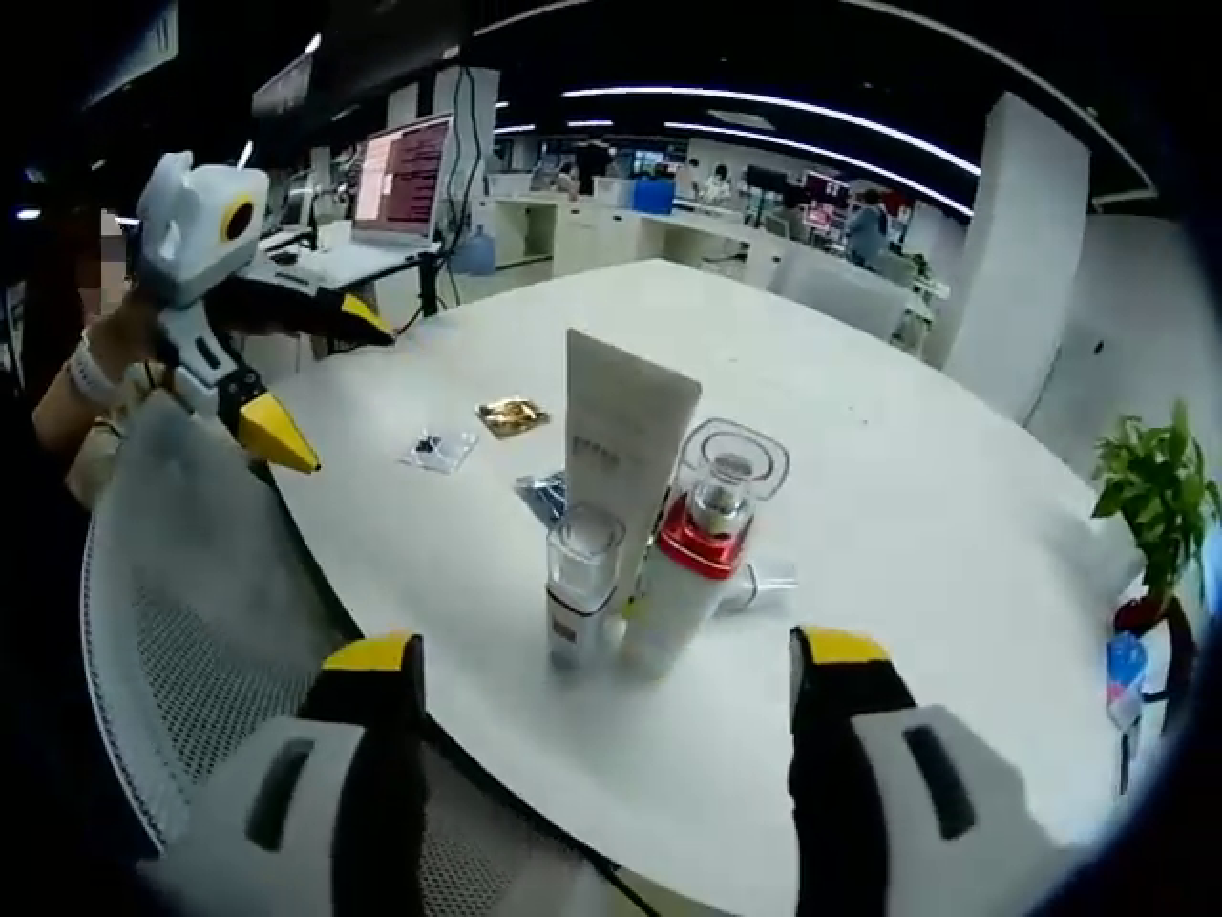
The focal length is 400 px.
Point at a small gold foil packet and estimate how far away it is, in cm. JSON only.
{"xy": [512, 415], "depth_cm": 42.5}
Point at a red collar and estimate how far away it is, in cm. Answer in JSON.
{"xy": [697, 545], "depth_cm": 15.2}
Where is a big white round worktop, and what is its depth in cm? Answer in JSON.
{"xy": [917, 516], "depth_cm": 35.5}
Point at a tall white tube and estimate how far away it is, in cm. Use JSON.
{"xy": [621, 449], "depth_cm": 15.9}
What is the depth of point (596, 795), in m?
0.164
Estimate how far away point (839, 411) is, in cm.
51.0
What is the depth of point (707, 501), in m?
0.148
